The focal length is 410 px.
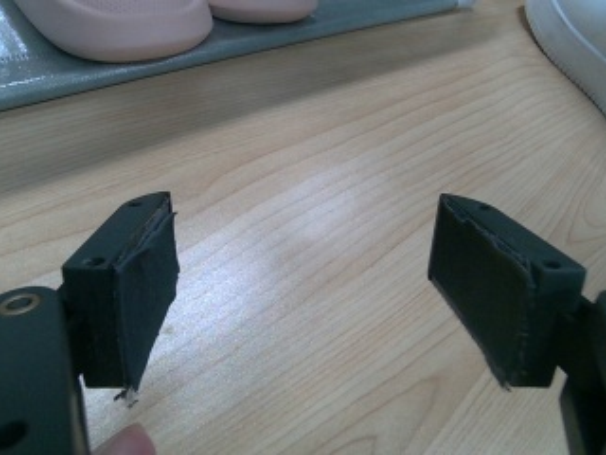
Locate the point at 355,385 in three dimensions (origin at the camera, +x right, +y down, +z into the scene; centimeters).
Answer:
(2.0, 6.2, 16.2)

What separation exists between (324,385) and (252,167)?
0.11 meters

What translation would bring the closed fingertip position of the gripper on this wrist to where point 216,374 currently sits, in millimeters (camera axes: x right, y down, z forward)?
(-34, 51, 35)

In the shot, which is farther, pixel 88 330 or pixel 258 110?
pixel 258 110

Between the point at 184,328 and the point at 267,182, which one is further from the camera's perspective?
the point at 267,182

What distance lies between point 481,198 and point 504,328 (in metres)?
0.18

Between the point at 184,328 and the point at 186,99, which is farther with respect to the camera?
the point at 186,99

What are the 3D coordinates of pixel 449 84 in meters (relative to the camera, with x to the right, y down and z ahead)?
(0.107, -0.105, 0.308)

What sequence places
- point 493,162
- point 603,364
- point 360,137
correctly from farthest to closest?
1. point 493,162
2. point 360,137
3. point 603,364

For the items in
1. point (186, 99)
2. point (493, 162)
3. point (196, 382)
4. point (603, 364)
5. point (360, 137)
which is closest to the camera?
point (603, 364)

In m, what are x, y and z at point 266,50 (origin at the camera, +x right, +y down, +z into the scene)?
(-0.024, -0.111, 0.256)

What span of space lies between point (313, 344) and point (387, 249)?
6.5 centimetres

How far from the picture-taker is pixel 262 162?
0.21m

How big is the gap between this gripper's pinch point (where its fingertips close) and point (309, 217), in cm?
8.7

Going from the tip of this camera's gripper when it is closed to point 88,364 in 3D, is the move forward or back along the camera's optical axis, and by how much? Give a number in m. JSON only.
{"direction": "back", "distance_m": 0.039}

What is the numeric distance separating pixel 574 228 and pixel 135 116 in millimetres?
265

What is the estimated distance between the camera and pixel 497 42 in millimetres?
371

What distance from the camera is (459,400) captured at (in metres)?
0.17

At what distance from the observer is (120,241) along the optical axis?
0.255 ft

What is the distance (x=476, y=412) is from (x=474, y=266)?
11.0cm

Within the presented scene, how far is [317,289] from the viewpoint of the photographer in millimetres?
179

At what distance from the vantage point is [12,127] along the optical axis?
0.17 metres

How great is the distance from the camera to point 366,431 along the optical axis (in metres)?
0.15

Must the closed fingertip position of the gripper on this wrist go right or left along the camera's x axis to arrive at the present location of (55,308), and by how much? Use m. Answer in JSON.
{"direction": "left", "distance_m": 0.045}

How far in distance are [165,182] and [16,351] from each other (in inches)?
5.18

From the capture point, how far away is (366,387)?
163 millimetres

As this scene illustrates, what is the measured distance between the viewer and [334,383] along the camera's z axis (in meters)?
0.16
